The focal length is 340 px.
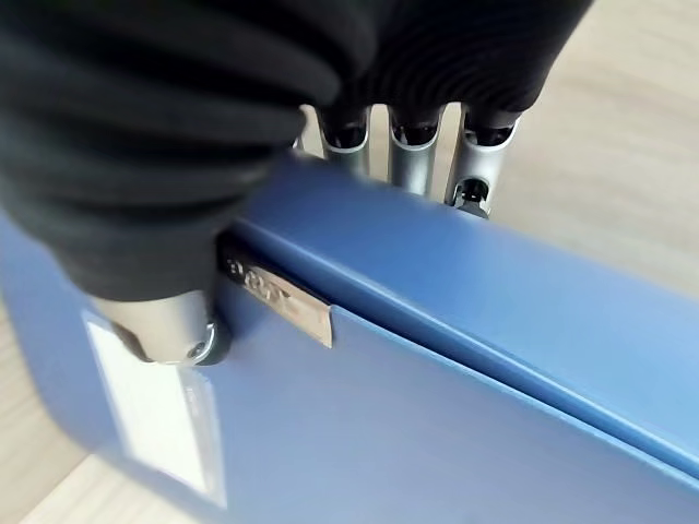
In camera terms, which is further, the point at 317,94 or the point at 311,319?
the point at 311,319

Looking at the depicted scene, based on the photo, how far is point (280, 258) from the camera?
9.1 cm

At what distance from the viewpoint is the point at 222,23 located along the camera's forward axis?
41 millimetres

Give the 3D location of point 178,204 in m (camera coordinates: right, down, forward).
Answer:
(-0.028, -0.014, 0.063)

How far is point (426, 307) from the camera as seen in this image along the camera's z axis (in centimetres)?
8.2

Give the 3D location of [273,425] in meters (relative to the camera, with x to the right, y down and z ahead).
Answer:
(-0.019, 0.048, 0.114)

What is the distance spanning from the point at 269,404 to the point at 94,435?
0.144m

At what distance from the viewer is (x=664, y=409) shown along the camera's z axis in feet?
0.241

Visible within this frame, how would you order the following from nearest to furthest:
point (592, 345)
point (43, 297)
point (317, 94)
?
point (317, 94), point (592, 345), point (43, 297)

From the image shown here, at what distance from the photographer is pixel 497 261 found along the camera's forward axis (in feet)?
0.306

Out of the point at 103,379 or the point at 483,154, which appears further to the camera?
the point at 103,379

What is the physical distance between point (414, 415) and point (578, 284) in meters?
0.057

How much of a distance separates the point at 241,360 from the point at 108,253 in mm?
54

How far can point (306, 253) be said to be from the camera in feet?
0.281

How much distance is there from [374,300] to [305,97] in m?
0.045

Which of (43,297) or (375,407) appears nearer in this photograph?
(375,407)

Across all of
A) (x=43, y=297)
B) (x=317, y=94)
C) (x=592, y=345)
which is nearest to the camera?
(x=317, y=94)

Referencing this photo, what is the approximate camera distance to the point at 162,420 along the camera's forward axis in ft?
0.468

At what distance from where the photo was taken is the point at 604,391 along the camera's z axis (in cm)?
7.5

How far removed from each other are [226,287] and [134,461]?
14.0 cm

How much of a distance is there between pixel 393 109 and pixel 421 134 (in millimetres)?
19

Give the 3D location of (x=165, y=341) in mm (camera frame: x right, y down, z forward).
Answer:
(-43, 16, 89)

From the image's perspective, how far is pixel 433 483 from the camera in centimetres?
10.0
